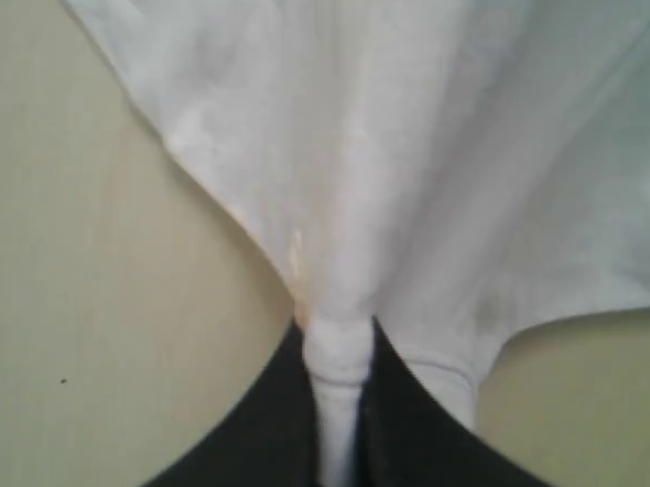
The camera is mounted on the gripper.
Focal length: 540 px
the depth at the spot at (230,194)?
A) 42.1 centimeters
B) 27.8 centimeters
B
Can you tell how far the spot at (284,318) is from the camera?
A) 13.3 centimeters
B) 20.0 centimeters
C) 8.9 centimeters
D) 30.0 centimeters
D
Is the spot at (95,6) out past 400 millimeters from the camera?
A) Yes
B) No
B
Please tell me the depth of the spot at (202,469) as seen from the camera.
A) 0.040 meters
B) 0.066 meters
B
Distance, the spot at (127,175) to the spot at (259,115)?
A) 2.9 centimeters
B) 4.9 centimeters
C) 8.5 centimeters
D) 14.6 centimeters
C
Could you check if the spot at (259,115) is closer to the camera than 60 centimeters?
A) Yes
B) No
A
